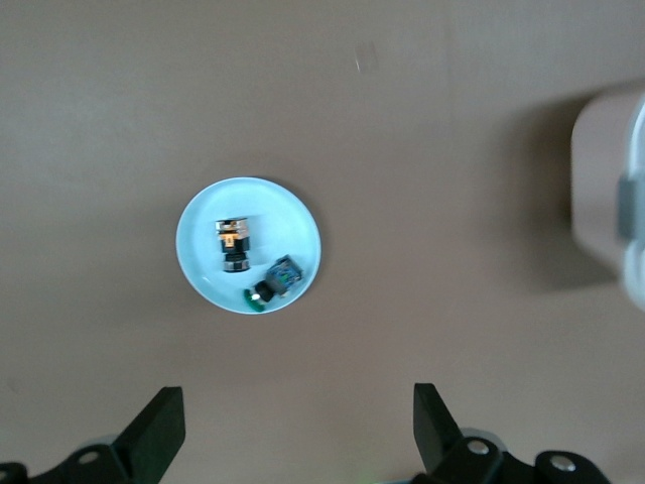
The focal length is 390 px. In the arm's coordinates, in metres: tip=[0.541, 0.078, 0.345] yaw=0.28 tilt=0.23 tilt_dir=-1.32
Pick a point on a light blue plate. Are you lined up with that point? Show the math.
Light blue plate: pixel (283, 229)
Going straight down, the gripper lands at: (319, 206)
Error right in the image ≈ -0.046 m
Error up in the image ≈ -0.028 m
Image right, in the arm's axes = (cos(yaw), sin(yaw)) = (cos(0.28), sin(0.28)) = (0.961, 0.276)
Image up, in the arm's axes = (-sin(yaw), cos(yaw)) = (-0.276, 0.961)
Move = error right × image right + error up × image up = -0.046 × (0.961, 0.276) + (-0.028) × (-0.276, 0.961) = (-0.036, -0.040) m
Target = tip + move = (0.541, 0.078) + (-0.036, -0.040) = (0.505, 0.038) m
Length of the move = √((-0.036)² + (-0.040)²) = 0.054 m
Lined up (within 0.02 m)? 0.054 ≥ 0.02, so no
